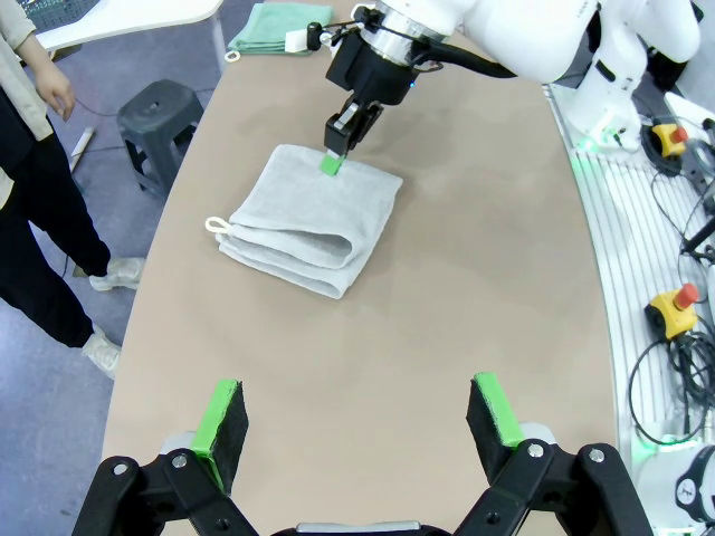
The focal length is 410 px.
Where along the depth axis is the spot at pixel 334,398, counting from the camera (millimetres)? No need to be exact. Reply in plain English.
The camera is separated from the spot at pixel 334,398 by 409 mm.

How far is the spot at pixel 92,96 to the spot at pixel 517,47 (millimetres)? No need to be exact. Reply in plain English.
A string stretched from the spot at pixel 92,96 to the spot at pixel 517,47 would measure 2558 mm.

Please tell me the depth of the spot at pixel 651,249 as seen from the camera. Give it in millimetres. No need to be exact. Reply in plain English.
The range from the camera to the spot at pixel 651,249 is 681 mm.

quick check: the spot at pixel 174,359 or the spot at pixel 293,160 closer to cam? Reply in plain English.
Between the spot at pixel 293,160 and the spot at pixel 174,359, the nearer to the camera turns out to be the spot at pixel 174,359.

Distance from the spot at pixel 334,398 to the spot at pixel 174,359 (millimetres)? No need to be exact. Reply in plain English.
In the real scene, the spot at pixel 174,359 and the spot at pixel 334,398 are separated by 184 mm, point to point.

camera distance: the spot at pixel 92,96 less than the spot at pixel 517,47? Write 1 for yes and 0 for no.
0

